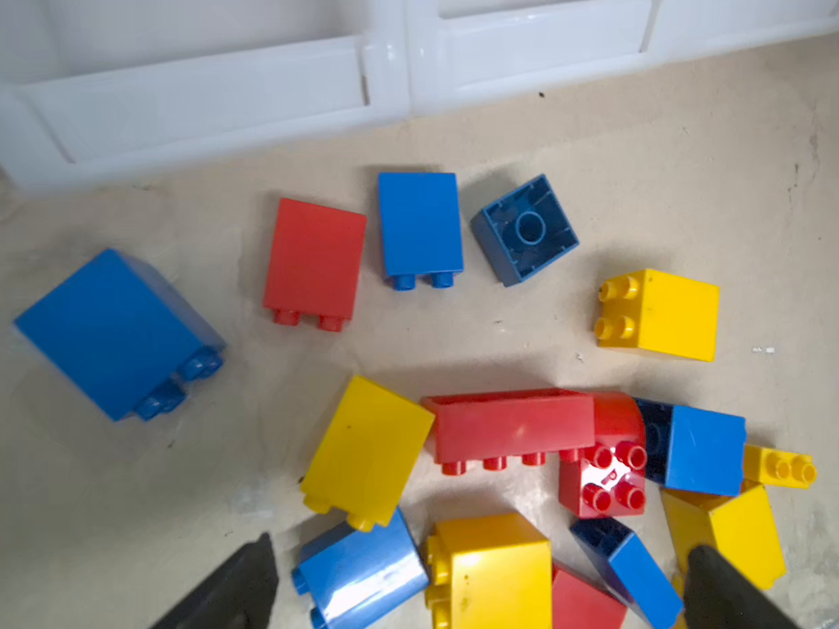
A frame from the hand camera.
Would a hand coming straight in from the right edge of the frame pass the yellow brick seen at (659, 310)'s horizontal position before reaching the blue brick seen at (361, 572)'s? Yes
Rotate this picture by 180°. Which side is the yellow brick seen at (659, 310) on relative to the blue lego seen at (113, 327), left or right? Left
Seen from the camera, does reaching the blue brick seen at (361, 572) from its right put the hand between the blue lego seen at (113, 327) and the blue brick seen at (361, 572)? No
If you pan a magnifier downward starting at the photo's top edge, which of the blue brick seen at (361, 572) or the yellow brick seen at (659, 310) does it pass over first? The yellow brick
